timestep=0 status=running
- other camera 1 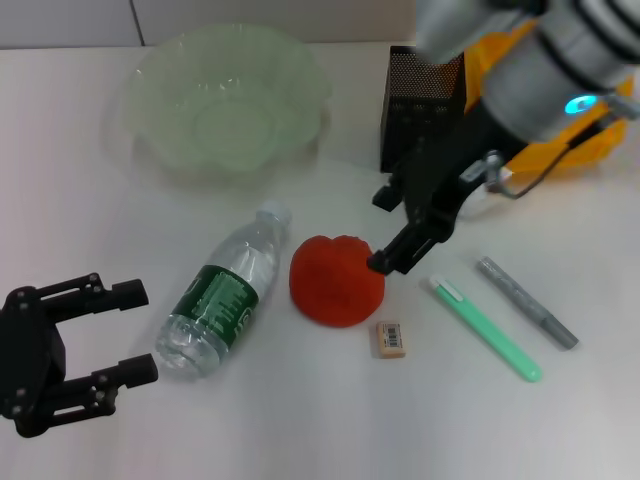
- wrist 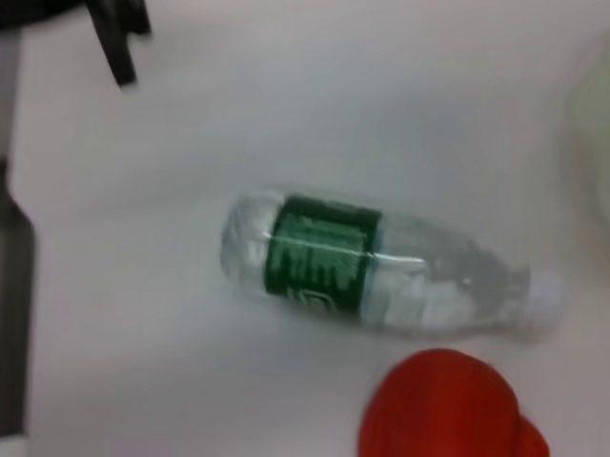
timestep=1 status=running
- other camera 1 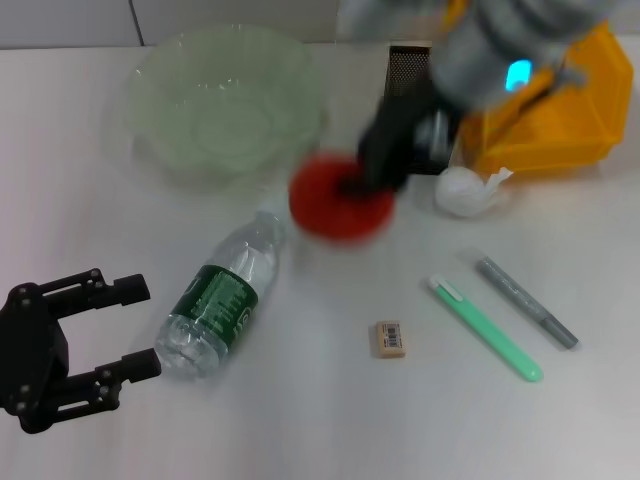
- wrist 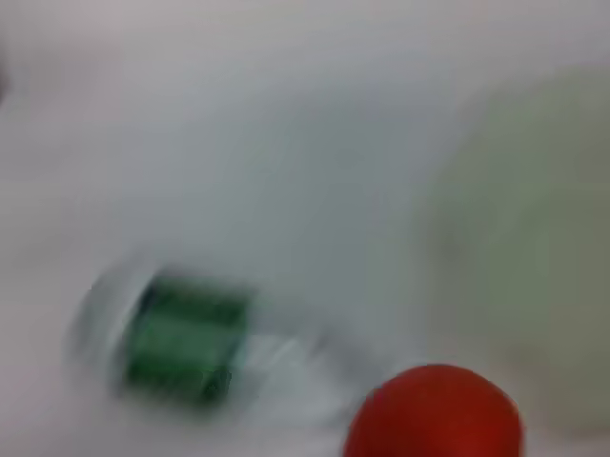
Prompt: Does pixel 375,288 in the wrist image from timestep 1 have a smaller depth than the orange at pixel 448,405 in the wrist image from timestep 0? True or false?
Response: False.

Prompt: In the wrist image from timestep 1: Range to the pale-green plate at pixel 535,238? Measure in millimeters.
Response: 377 millimeters.

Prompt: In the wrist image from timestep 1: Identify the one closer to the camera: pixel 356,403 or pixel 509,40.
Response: Pixel 356,403.

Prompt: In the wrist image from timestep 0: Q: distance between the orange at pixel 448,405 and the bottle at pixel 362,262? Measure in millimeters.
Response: 83 millimeters.

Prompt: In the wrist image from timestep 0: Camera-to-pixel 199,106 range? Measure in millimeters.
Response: 444 millimeters.

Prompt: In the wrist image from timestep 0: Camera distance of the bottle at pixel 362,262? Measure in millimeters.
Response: 301 millimeters.

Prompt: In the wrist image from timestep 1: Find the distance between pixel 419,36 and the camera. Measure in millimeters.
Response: 449 millimeters.

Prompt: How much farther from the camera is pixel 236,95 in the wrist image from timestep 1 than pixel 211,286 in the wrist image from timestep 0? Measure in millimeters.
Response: 62 millimeters.

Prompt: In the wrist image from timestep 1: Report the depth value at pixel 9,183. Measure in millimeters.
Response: 385 millimeters.

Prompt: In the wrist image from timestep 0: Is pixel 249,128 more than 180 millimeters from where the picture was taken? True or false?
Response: True.

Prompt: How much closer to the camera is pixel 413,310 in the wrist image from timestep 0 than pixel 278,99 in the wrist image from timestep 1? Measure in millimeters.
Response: 108 millimeters.

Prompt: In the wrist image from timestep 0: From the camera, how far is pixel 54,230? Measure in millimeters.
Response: 395 millimeters.

